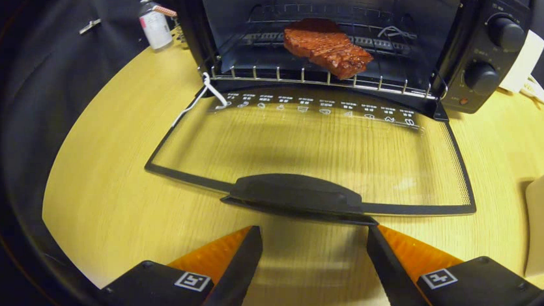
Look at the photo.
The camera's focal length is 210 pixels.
1. Say whether point (472, 49) sits closer to the lens than point (464, 179) does. True or false?
True
2. What is the depth value of point (469, 206)?
123 mm
3. Need the closer of point (305, 301) and point (267, 165) to the camera.
Point (305, 301)
4. closer one? point (300, 113) / point (425, 227)
Point (425, 227)
5. how far apart point (464, 179) and point (472, 49)
143 mm
